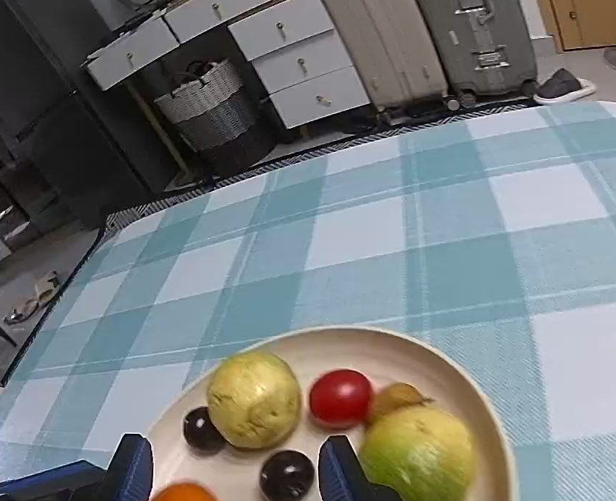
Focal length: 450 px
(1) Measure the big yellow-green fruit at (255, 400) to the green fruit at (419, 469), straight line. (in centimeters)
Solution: Roughly 8.5cm
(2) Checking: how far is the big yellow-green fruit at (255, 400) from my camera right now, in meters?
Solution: Roughly 0.193m
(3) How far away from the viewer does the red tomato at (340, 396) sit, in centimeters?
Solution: Roughly 20.0cm
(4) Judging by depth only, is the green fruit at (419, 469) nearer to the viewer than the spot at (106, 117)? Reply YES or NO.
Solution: YES
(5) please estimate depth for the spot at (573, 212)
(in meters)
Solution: Roughly 0.272m
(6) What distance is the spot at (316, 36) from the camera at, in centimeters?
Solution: Roughly 149.2cm
